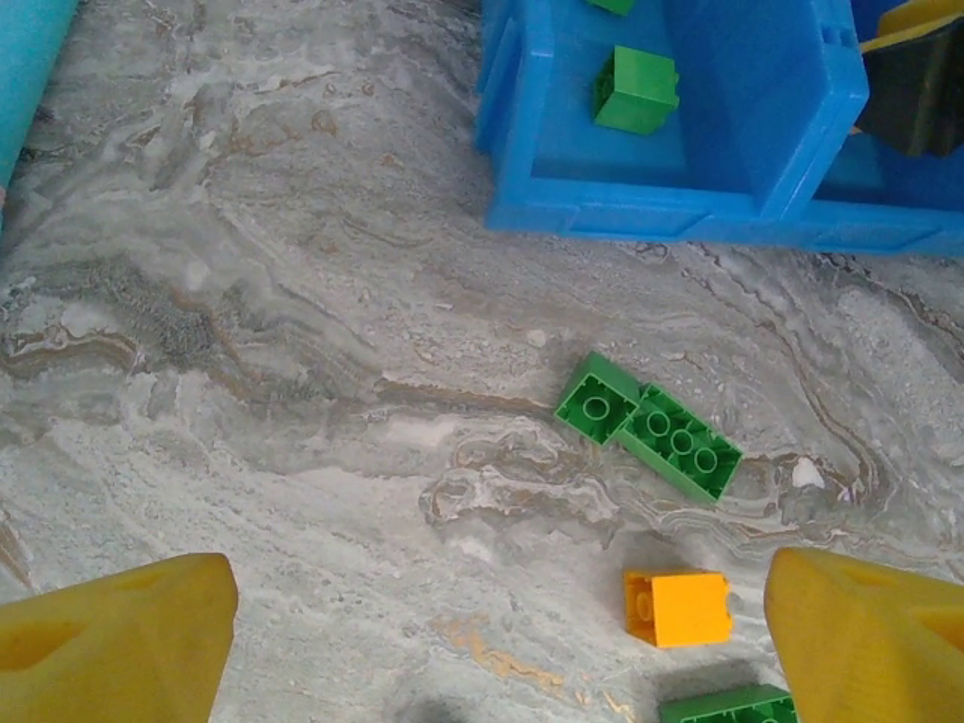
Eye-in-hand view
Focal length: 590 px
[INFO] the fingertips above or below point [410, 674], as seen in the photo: above
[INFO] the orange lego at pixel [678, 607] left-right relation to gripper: right
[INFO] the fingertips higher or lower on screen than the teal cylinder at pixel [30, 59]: lower
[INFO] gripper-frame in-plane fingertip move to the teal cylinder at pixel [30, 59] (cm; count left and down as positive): (21.8, -8.1)
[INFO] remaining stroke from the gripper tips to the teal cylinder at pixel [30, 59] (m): 0.236
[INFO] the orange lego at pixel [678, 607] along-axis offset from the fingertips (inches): 5.2
